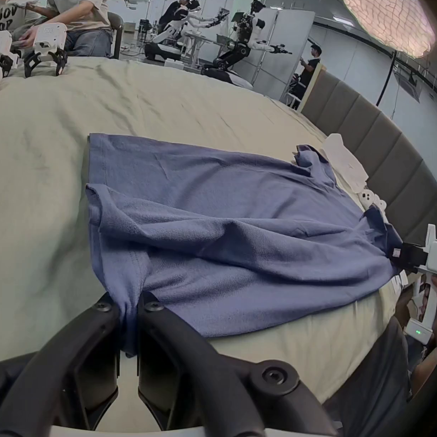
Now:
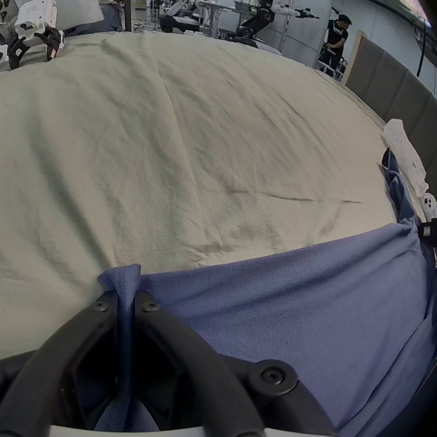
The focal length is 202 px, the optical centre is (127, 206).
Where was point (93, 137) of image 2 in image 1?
[100, 126]
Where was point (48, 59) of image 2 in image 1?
[57, 74]
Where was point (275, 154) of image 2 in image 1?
[201, 143]
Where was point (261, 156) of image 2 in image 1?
[191, 143]
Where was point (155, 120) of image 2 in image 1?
[133, 122]
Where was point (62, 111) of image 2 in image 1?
[78, 111]
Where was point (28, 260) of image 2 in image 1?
[70, 169]
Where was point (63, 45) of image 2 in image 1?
[67, 64]
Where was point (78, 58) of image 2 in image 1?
[81, 78]
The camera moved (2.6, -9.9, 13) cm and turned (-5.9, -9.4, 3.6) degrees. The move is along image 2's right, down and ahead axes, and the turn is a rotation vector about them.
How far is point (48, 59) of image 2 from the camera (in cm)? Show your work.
Match in image 1: (57, 74)
Lens distortion: too large to triangulate
Depth by eye ≈ 37.3 cm
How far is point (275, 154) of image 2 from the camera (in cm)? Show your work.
Match in image 1: (201, 143)
Lens distortion: too large to triangulate
Depth by eye ≈ 15.8 cm
